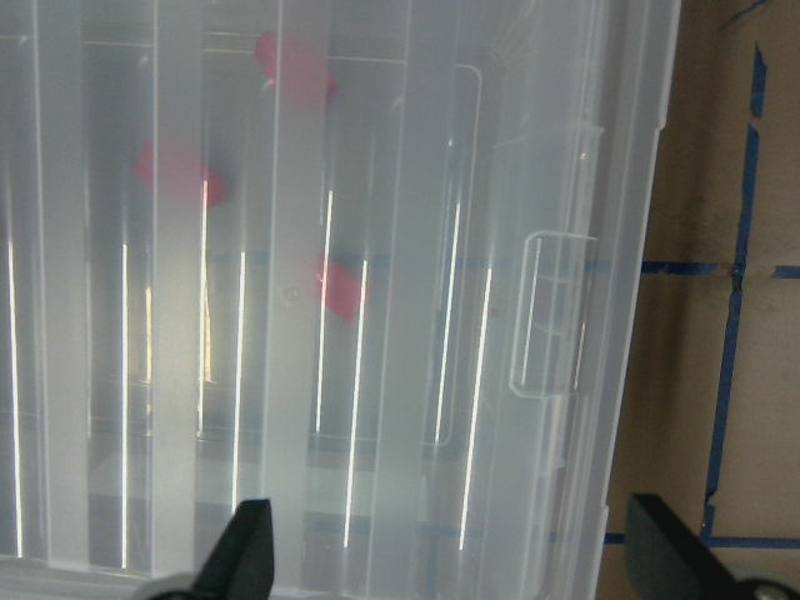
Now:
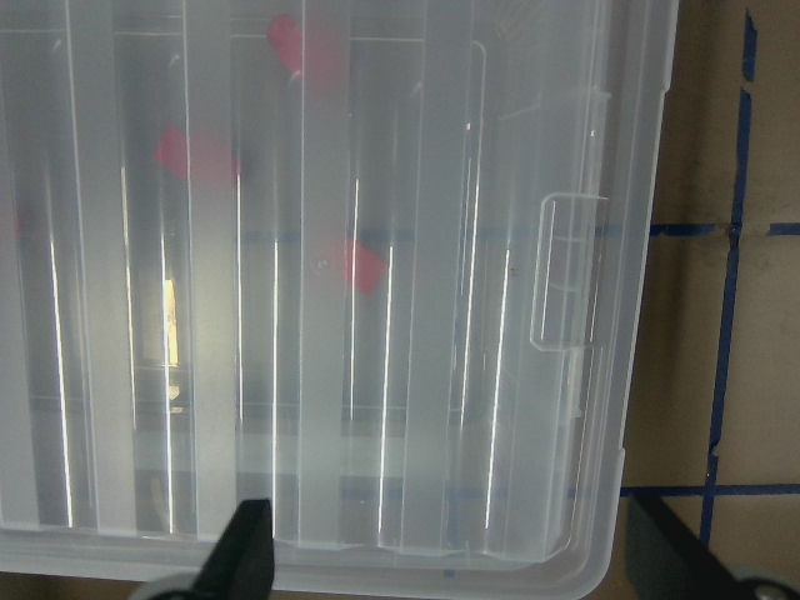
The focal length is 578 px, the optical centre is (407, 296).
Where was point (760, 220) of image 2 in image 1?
[765, 262]
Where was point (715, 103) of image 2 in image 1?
[722, 138]
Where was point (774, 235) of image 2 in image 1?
[780, 278]
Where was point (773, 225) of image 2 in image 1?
[779, 267]
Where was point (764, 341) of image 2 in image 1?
[765, 389]
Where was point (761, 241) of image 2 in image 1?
[766, 284]
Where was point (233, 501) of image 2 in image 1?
[190, 536]
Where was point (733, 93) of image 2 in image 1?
[740, 129]
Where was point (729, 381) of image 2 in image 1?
[727, 429]
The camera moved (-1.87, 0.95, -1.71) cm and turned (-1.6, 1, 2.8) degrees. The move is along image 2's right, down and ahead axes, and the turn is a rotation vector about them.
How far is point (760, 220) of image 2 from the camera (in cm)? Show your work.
Same point in image 1: (765, 262)
Lens distortion: small
Corrected for the turn = (765, 262) rotated by (1.6, -1, -2.8) degrees = (750, 229)
Disparity in x = 750 - 760 = -10 px
Pixels from centre = 750 - 407 = 343 px
Depth = (focal length * move right - pixels from centre * move ahead) / disparity = (578 * (-1.87) - 343 * (-1.71)) / (-10) = (-1080.86 - (-586.53)) / (-10) = -494.33 / (-10) = 49.4 cm
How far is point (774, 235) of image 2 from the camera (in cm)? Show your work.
Same point in image 1: (780, 278)
Lens distortion: small
Corrected for the turn = (780, 278) rotated by (1.6, -1, -2.8) degrees = (765, 244)
Disparity in x = 765 - 774 = -9 px, too small to triangulate
Depth by eye ≈ 48.5 cm
